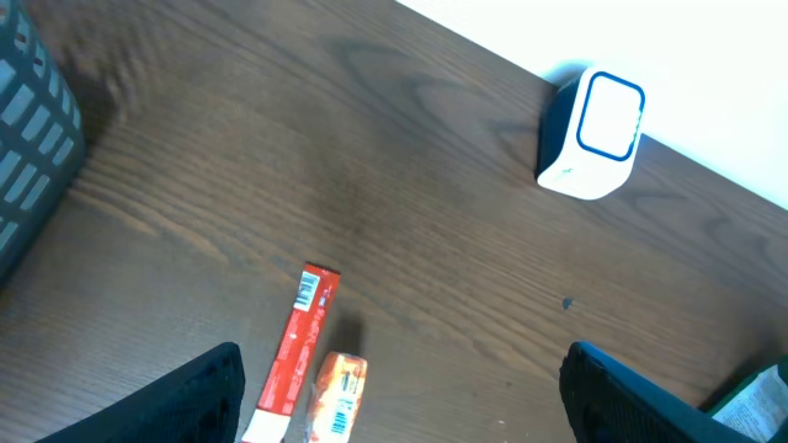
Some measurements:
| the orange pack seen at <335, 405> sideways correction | left 1.8 inches |
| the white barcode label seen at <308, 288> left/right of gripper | left |
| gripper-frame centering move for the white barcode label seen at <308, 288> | left 3.0 inches, down 5.3 inches |
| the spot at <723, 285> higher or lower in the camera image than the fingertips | higher |
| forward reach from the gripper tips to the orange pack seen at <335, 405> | 5.3 inches |
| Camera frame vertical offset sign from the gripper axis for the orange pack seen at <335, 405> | down |
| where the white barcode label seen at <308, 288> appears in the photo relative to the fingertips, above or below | above |
